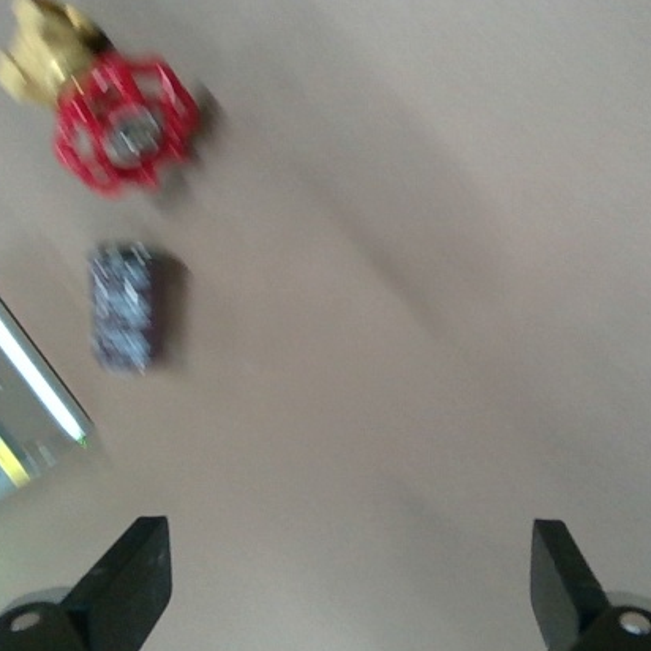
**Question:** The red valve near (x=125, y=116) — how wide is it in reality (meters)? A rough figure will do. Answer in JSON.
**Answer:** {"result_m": 0.05}

